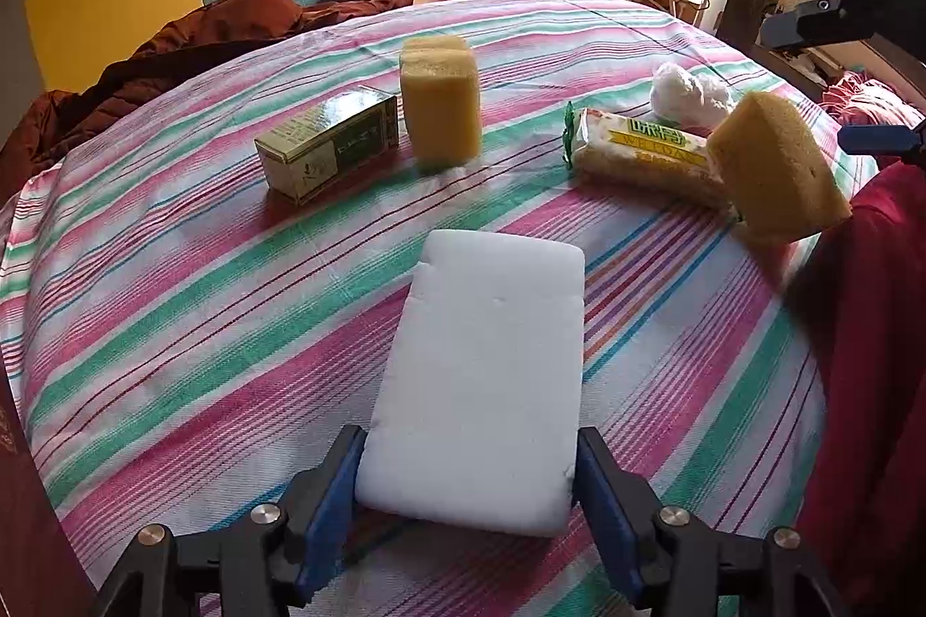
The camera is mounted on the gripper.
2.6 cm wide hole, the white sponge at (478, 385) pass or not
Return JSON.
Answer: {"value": false}
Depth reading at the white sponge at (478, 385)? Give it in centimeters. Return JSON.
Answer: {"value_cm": 11.3}
